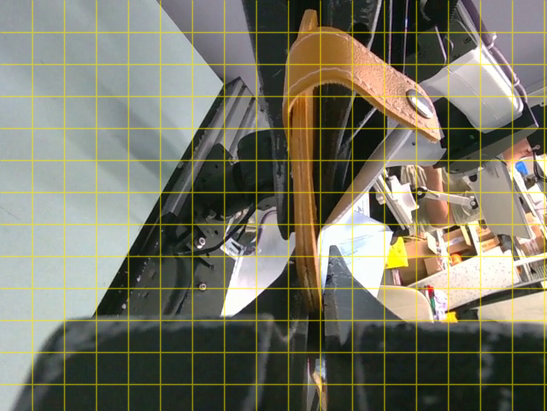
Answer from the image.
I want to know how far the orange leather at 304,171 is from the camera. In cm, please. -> 9.7
